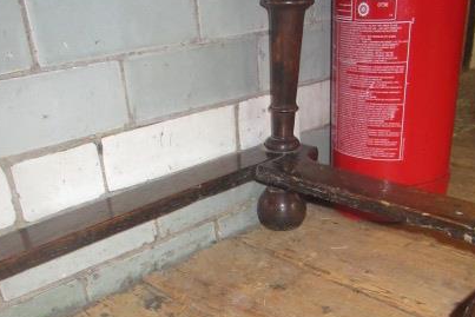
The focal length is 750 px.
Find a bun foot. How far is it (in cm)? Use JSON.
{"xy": [281, 209], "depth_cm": 97.7}
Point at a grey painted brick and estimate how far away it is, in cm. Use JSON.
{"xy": [110, 18], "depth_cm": 79.3}
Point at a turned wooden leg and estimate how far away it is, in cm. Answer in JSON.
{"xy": [284, 50], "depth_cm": 89.9}
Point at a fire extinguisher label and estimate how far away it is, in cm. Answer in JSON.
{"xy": [369, 76], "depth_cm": 92.6}
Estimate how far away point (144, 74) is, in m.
0.844
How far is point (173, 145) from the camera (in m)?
0.899
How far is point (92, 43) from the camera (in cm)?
78.8
